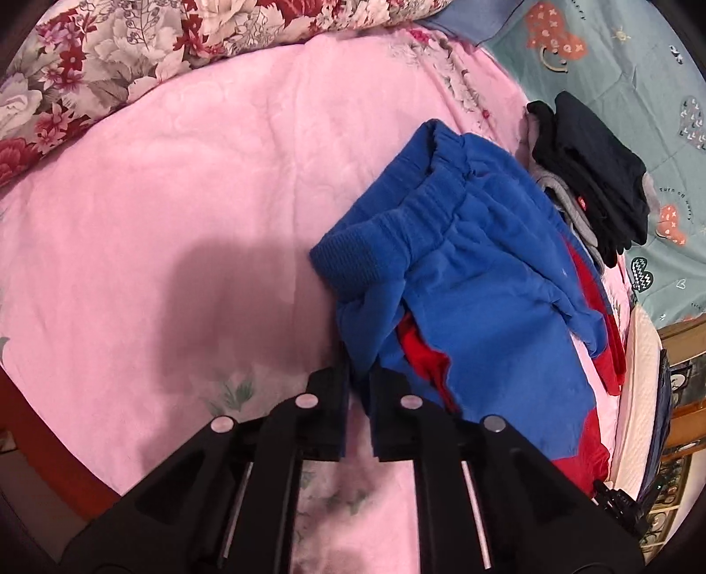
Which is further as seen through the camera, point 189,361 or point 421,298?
point 421,298

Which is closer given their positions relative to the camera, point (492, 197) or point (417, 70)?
point (492, 197)

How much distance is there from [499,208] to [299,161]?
0.456 feet

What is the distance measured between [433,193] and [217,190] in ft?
0.398

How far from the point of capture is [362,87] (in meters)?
0.218

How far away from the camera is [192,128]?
0.426 feet

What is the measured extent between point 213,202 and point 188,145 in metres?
0.047

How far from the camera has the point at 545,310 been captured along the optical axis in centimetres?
17.7

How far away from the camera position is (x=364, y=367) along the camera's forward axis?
0.107m

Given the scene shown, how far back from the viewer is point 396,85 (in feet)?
0.805

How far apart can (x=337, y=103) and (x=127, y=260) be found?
0.197 m

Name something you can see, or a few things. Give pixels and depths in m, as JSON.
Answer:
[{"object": "pink bedspread", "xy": [177, 199], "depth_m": 0.115}]

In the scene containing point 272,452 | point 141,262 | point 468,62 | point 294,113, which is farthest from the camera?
point 468,62

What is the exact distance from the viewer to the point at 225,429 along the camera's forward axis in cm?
6.2

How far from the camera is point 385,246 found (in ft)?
0.412

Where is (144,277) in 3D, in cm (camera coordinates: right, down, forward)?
(-9.3, -0.1, 9.5)

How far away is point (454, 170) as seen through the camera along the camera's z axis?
0.538ft

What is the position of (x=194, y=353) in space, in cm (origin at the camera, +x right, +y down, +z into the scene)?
(-6.8, 3.1, 10.0)
